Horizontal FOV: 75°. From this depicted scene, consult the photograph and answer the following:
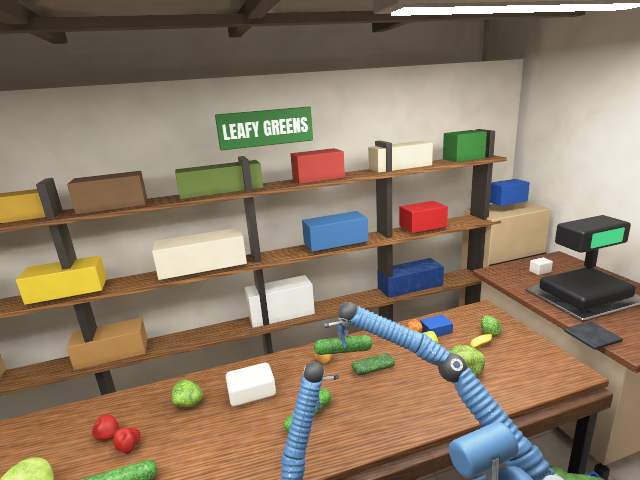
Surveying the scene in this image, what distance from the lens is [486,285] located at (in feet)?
11.236

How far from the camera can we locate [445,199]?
160.46 inches

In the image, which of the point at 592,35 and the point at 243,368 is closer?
the point at 243,368

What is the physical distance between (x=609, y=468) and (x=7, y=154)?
4.561 m

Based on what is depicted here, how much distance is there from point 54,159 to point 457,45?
12.677ft

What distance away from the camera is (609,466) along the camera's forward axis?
2750 mm

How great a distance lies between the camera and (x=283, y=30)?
3740 millimetres

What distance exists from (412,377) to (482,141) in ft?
6.725

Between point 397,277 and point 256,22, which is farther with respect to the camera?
point 397,277

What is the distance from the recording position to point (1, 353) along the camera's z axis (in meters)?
3.228

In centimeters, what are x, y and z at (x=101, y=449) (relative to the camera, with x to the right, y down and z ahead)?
(-110.2, 105.6, 209.0)

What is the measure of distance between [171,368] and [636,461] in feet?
11.784

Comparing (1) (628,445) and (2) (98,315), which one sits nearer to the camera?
(1) (628,445)

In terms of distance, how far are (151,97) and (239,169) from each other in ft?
2.816

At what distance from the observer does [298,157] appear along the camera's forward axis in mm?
2970

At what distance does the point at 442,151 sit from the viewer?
3.897 meters

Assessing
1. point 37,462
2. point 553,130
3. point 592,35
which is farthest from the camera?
point 553,130

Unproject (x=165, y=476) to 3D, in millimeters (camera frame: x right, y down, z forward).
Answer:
(-714, 1093, 1916)

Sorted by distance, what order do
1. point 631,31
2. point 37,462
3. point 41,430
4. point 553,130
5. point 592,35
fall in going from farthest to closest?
point 553,130 → point 592,35 → point 631,31 → point 41,430 → point 37,462

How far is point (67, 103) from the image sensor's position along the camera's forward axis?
285.5cm

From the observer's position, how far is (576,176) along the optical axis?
11.806 feet

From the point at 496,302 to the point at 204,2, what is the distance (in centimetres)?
305.6

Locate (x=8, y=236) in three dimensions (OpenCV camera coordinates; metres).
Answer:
(-2.250, -0.025, 2.993)
